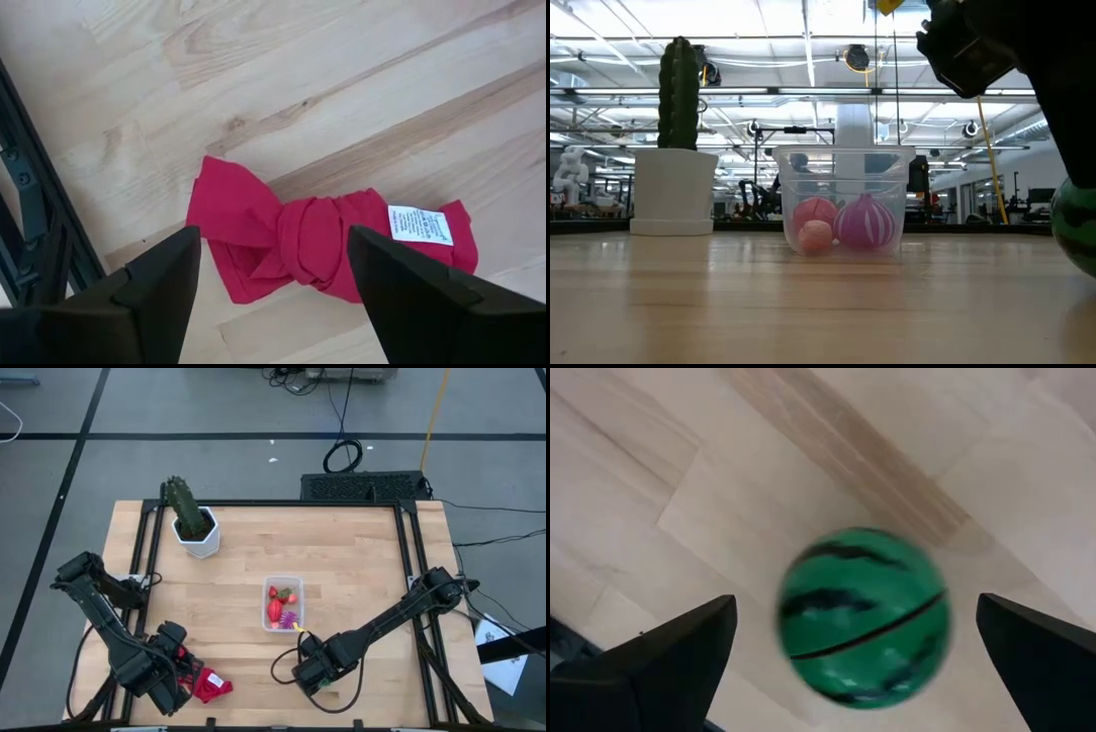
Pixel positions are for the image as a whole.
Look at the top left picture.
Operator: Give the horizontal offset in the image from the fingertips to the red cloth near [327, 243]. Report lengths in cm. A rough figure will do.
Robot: I'd say 4 cm to the right.
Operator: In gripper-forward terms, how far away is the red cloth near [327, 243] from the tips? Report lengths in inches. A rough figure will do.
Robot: That'd be 4 in.
